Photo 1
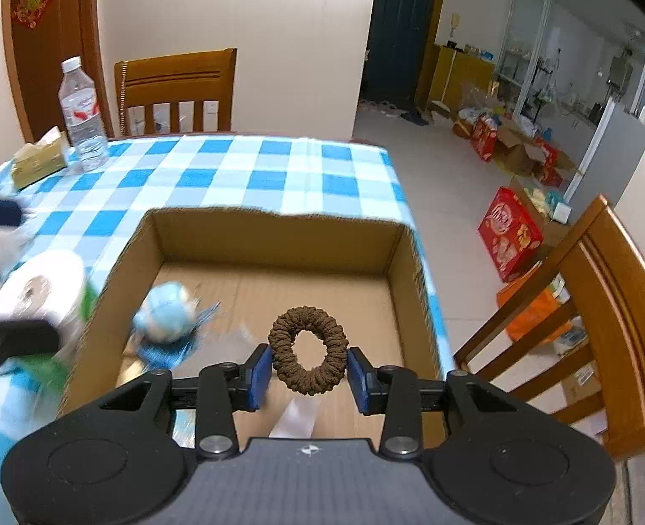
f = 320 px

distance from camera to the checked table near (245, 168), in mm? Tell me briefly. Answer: Maybe 468 millimeters.
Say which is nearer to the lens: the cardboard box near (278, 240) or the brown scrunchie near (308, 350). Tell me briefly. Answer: Should be the brown scrunchie.
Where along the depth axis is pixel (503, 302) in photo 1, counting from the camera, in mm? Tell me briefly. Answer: Roughly 1297 millimeters from the viewpoint.
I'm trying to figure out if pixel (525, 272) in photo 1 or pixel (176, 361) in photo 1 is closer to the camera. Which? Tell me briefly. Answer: Going with pixel (176, 361) in photo 1.
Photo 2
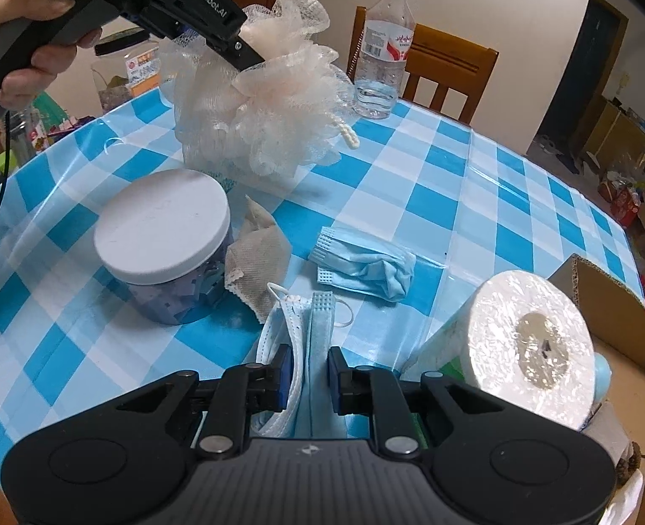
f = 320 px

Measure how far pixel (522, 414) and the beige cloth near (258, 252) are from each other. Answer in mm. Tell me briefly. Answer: About 178 millimeters.
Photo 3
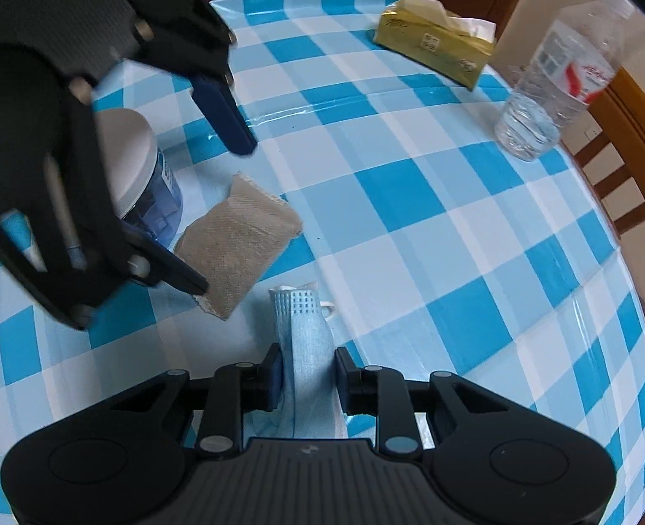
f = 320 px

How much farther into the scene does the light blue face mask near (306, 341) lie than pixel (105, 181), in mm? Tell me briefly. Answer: Estimated 54 millimeters.
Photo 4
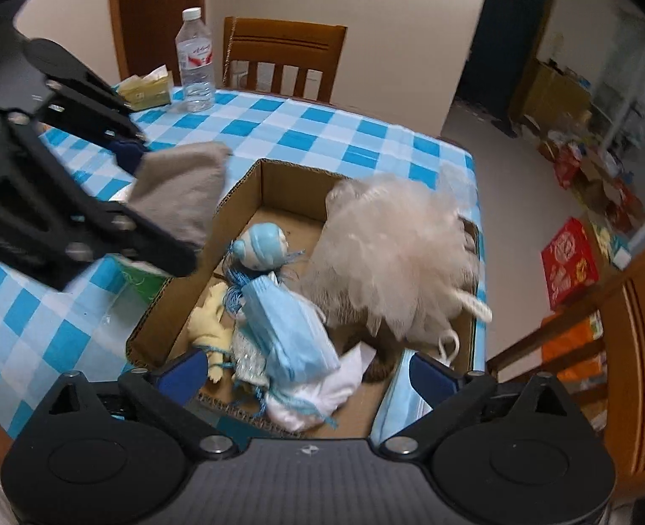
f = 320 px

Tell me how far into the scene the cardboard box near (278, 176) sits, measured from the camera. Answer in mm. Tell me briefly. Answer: It's about 339 millimeters away.
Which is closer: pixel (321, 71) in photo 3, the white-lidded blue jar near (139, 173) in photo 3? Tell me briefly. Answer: Should be the white-lidded blue jar near (139, 173) in photo 3.
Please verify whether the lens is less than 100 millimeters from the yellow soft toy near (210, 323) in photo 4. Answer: Nope.
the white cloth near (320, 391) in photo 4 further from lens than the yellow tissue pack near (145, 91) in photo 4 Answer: Nope.
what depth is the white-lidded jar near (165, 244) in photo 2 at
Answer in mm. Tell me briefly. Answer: Roughly 171 millimeters.
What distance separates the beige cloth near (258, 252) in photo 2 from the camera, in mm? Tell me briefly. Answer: Roughly 205 millimeters from the viewpoint.
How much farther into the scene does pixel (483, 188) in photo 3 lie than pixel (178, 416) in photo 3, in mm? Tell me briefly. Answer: By about 170 millimeters.
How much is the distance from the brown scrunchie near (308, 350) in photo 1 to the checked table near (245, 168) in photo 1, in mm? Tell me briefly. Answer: My estimate is 326 millimeters.
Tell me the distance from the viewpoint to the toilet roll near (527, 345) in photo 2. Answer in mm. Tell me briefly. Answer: Somewhere near 124 millimeters.
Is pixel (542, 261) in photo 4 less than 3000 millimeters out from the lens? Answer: Yep.
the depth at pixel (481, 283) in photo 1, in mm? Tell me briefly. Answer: It's roughly 1411 millimeters from the lens.
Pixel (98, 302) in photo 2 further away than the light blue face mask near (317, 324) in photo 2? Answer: Yep.
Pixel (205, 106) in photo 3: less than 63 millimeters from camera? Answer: Nope.
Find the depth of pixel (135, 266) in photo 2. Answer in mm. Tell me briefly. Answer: 159 millimeters, roughly.
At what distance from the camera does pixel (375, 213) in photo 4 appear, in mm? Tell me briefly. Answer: Around 229 millimeters.
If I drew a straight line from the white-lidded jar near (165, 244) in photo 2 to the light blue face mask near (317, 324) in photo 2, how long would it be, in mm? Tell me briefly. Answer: roughly 106 millimeters
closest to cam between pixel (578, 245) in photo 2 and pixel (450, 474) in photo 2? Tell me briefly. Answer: Pixel (450, 474) in photo 2 is nearer.
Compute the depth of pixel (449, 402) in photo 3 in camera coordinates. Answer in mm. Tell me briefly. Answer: Somewhere near 76 millimeters.
